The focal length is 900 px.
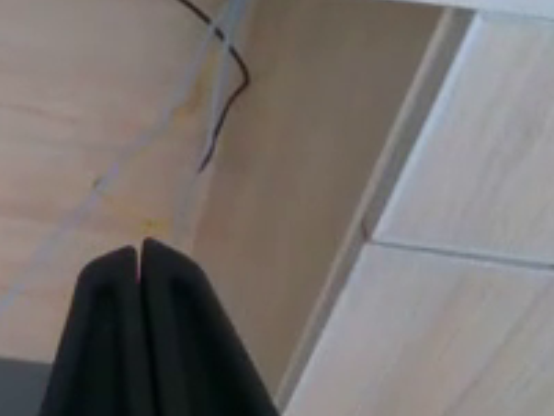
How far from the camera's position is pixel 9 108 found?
985mm

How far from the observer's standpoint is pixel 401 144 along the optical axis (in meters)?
0.444

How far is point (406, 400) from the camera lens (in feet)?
1.806

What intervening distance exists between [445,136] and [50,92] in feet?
2.100

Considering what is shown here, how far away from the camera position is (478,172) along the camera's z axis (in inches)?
17.03

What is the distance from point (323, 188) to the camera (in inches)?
21.94

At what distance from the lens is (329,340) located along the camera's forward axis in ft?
1.688

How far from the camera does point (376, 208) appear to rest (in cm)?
46.3

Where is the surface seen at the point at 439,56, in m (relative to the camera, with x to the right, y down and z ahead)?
(0.064, -0.061, 0.413)

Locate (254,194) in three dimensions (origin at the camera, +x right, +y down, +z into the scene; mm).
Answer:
(-20, -10, 773)

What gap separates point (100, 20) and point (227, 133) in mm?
171

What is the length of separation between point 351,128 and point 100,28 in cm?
48.4

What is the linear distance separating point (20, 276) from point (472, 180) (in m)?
0.850

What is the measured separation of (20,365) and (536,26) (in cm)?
105.3

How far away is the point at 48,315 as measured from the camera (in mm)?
1229

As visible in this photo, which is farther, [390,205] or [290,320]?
[290,320]

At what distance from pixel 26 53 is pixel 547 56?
66.4 cm

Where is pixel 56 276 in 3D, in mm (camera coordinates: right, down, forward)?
(-288, 91, 1176)

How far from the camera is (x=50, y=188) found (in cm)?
106.6
